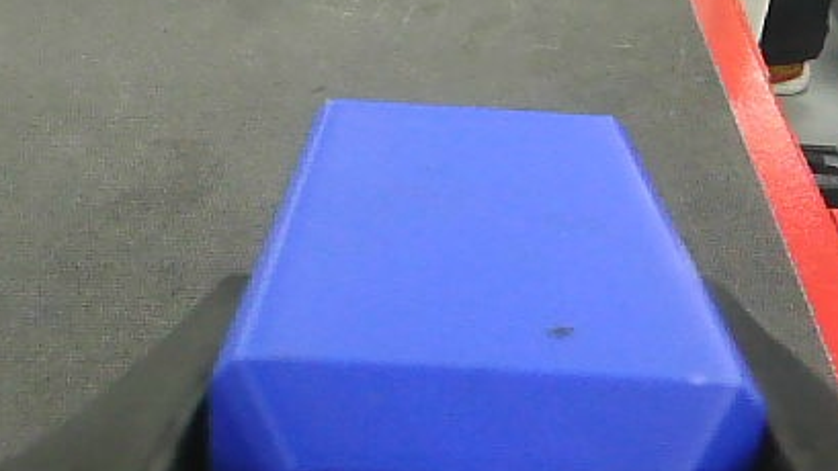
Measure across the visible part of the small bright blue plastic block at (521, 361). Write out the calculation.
Actual span ≈ 4.6 cm
Endpoints: (218, 361), (742, 361)
Span in the image = 742 - 218 = 524 px
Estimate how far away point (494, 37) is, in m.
0.617
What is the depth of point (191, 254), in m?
0.457
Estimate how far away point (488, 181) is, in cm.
11.9
